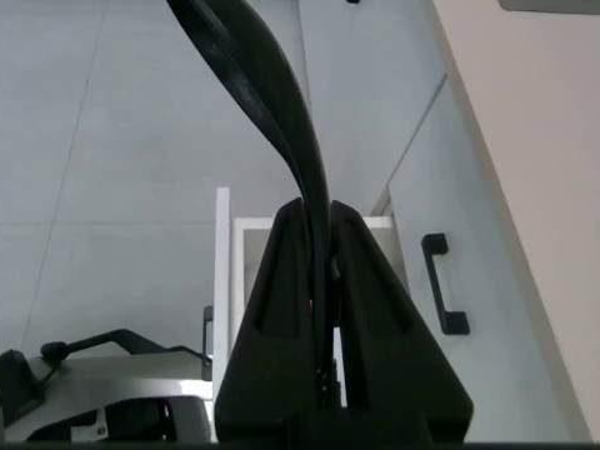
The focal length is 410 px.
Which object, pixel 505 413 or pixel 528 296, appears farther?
pixel 505 413

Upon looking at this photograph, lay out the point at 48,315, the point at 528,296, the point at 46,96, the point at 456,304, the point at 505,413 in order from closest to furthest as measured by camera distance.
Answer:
1. the point at 528,296
2. the point at 505,413
3. the point at 456,304
4. the point at 48,315
5. the point at 46,96

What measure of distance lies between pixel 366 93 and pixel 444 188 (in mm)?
353

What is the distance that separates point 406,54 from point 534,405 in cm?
42.9

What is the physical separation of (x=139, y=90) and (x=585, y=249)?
136.2 cm

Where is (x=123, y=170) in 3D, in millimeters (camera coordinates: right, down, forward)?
(-527, -162, 1198)

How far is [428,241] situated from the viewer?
426mm

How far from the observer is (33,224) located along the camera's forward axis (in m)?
1.116

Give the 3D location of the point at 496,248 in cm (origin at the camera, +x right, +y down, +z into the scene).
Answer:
(16.2, 1.9, 34.1)

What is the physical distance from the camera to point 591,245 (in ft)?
0.913

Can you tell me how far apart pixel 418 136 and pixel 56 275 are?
0.985 metres

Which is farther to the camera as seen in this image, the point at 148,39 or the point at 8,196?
the point at 148,39

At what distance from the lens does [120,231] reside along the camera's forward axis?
111.1 centimetres

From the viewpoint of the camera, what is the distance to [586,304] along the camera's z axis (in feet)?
0.845

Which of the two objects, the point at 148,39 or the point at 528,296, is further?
the point at 148,39

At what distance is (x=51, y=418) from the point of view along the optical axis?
671mm

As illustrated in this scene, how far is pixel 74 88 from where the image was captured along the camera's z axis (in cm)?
133.9

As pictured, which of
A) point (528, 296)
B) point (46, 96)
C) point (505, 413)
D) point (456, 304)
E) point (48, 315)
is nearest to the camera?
point (528, 296)

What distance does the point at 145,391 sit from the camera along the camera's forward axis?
27.92 inches

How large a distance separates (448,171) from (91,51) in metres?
1.438

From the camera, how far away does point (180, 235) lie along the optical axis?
3.628 ft

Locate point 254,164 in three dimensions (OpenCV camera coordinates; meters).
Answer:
(-0.136, -0.177, 1.197)

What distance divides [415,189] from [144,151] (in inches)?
37.90
